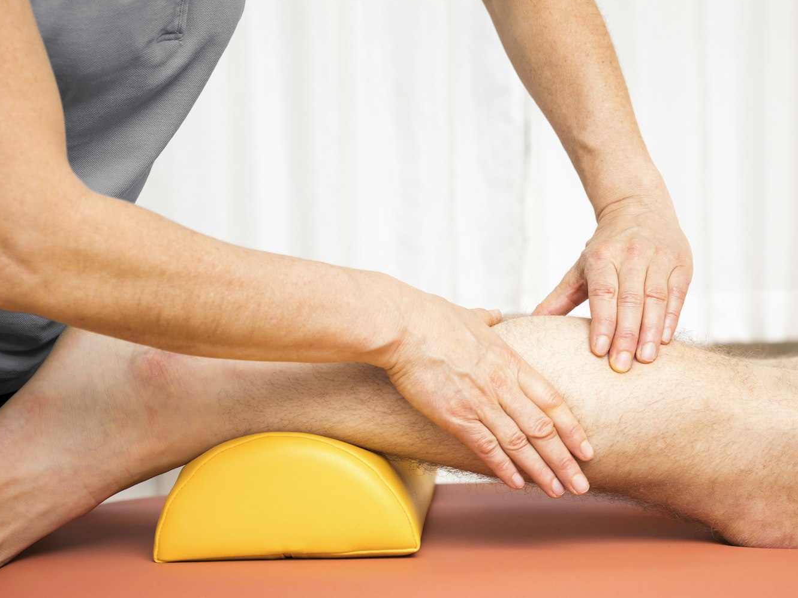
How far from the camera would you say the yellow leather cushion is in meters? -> 0.771
